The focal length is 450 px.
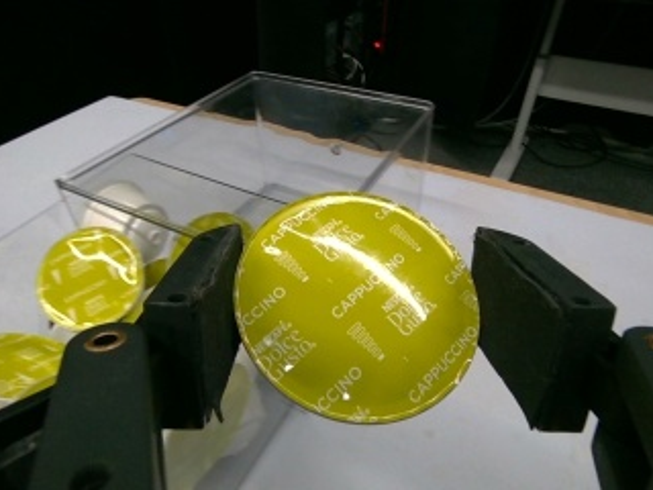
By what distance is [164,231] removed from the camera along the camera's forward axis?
0.258 meters

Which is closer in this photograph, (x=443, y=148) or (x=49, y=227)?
(x=49, y=227)

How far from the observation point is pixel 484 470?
0.756ft

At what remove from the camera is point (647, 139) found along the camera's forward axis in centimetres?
179.7

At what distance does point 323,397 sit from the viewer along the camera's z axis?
8.3cm

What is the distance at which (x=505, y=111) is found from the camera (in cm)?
183.6

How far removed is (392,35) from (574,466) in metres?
1.886

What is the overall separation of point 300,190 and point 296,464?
0.843ft

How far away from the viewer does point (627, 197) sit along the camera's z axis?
1.526 metres

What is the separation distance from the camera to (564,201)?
414 mm

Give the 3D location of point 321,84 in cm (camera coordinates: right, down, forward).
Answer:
(-0.4, -12.2, 33.7)

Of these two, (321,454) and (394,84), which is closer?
(321,454)

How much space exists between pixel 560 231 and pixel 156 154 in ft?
1.065

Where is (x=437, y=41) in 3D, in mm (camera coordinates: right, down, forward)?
(367, -671, 1461)

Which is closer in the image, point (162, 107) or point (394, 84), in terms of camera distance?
point (162, 107)

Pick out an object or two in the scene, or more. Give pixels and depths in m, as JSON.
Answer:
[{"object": "capsule", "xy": [360, 307], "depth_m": 0.086}, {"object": "box", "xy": [329, 113], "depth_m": 0.345}]

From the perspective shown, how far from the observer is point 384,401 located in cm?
8.3

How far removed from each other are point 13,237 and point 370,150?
9.63 inches
